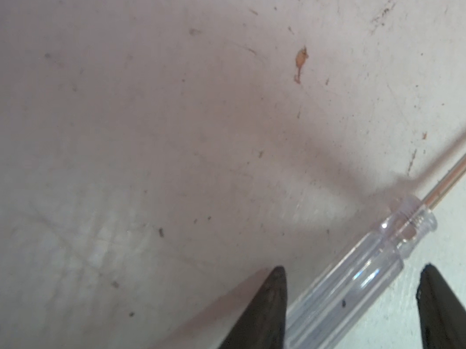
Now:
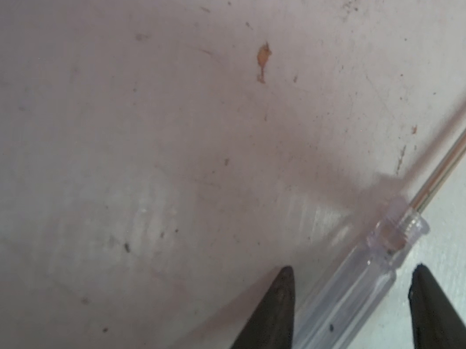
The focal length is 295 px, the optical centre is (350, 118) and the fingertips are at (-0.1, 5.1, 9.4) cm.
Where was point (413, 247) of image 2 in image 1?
[420, 241]
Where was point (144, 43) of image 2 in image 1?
[196, 37]
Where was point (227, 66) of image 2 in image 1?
[268, 65]
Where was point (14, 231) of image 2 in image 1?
[53, 211]
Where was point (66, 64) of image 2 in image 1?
[122, 51]
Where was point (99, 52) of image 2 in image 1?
[154, 43]
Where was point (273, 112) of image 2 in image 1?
[306, 110]
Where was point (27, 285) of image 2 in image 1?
[59, 266]
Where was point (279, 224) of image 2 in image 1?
[302, 215]
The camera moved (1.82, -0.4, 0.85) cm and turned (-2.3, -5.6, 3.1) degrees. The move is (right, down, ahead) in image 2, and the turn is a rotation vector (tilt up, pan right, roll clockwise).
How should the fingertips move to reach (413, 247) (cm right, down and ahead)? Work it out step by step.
Same point in image 1: (420, 241)
Lens distortion: small
Without the rotation = (420, 241) rotated by (2.3, 5.6, -3.1) degrees = (456, 226)
Shift in x = 456 - 413 = 43 px
Pixels from centre = 456 - 350 = 106 px
Depth = (focal length · move right - pixels from centre · move ahead) / shift = (295 · 1.82 - 106 · 0.85) / 43 = (536.9 - 90.1) / 43 = 446.8 / 43 = 10.4 cm
Right of the camera ≈ 2.2 cm
Down from the camera ≈ 4.2 cm
Offset = (right, down, depth) - fingertips = (2.2, 4.2, 10.4) - (-0.1, 5.1, 9.4) = (2.3, -0.9, 1.0) cm
If I closed now, would that point be between the fingertips? maybe
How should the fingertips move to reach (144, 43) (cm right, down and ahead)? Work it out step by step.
Same point in image 1: (196, 37)
Lens distortion: small
Without the rotation = (196, 37) rotated by (2.3, 5.6, -3.1) degrees = (225, 36)
Shift in x = 225 - 144 = 81 px
Pixels from centre = 225 - 350 = -125 px
Depth = (focal length · move right - pixels from centre · move ahead) / shift = (295 · 1.82 - (-125) · 0.85) / 81 = (536.9 - (-106.25)) / 81 = 643.15 / 81 = 7.9 cm
Right of the camera = (x - centre x) · depth / focal length = (144 - 350) · 7.9 / 295 = -5.5 cm
Down from the camera = (y - centre y) · depth / focal length = (43 - 118) · 7.9 / 295 = -2.0 cm
Offset = (right, down, depth) - fingertips = (-5.5, -2.0, 7.9) - (-0.1, 5.1, 9.4) = (-5.4, -7.1, -1.5) cm
If I closed now, would that point be between the fingertips? no
